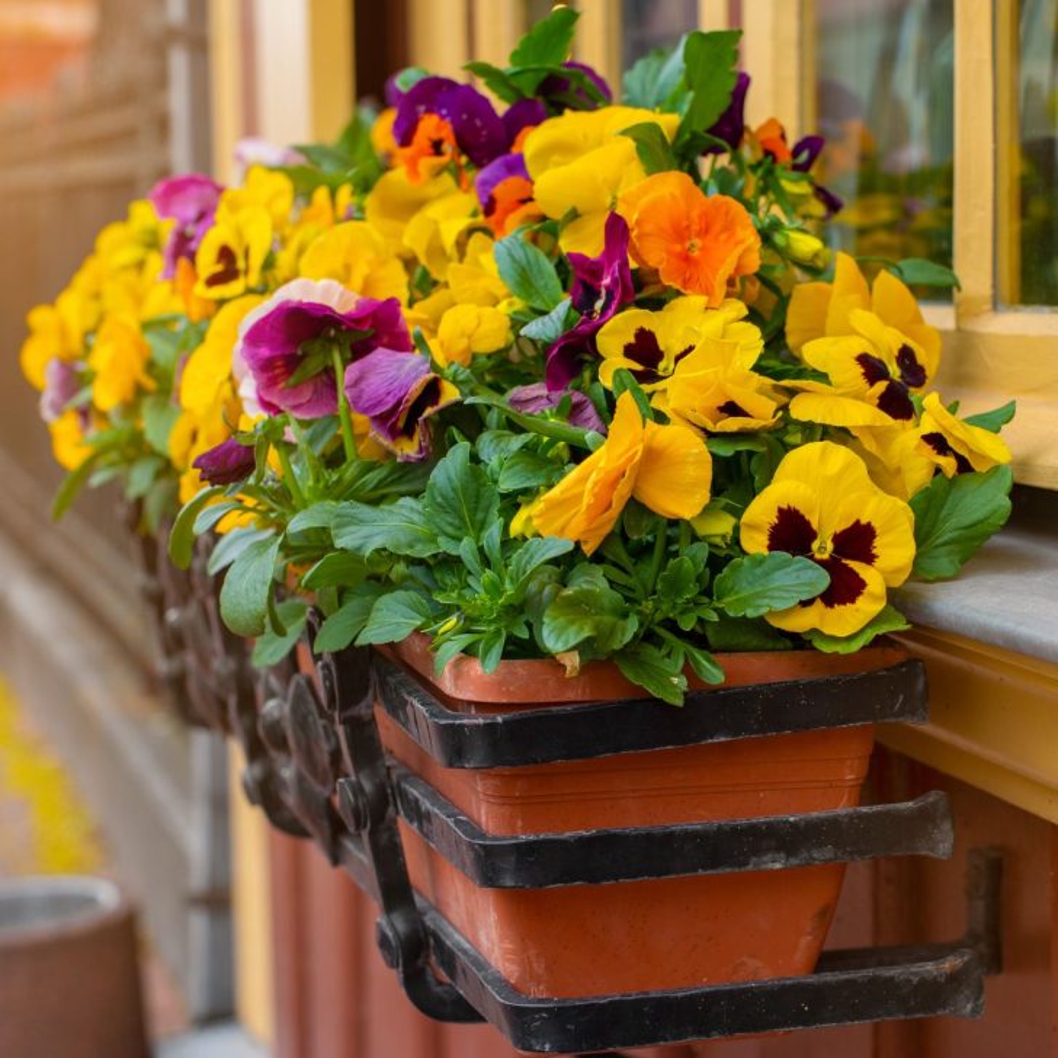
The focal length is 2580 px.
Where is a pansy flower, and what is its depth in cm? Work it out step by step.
Pixel: (833, 535)
Endpoints: (798, 448), (866, 622)
Size in the image = √((866 - 798)² + (622 - 448)²) = 187 px
Physical size ≈ 6.2 cm
Depth = focal length × physical size / size in the image = 2580 × 6.2 / 187 = 85.5 cm
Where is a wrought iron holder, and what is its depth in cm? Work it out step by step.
Pixel: (465, 986)
Endpoints: (250, 770), (994, 927)
Size in the image = √((994 - 250)² + (927 - 770)²) = 760 px
Physical size ≈ 26.0 cm
Depth = focal length × physical size / size in the image = 2580 × 26.0 / 760 = 88.3 cm
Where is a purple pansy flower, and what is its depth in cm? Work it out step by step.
Pixel: (592, 301)
Endpoints: (555, 391), (624, 218)
Size in the image = √((624 - 555)² + (391 - 218)²) = 186 px
Physical size ≈ 6.5 cm
Depth = focal length × physical size / size in the image = 2580 × 6.5 / 186 = 90.2 cm
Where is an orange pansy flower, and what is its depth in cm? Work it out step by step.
Pixel: (691, 234)
Endpoints: (625, 192), (752, 273)
Size in the image = √((752 - 625)² + (273 - 192)²) = 151 px
Physical size ≈ 5.3 cm
Depth = focal length × physical size / size in the image = 2580 × 5.3 / 151 = 90.6 cm
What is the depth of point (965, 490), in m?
0.879
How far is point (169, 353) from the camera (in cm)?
116.3
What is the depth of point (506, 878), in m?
0.849
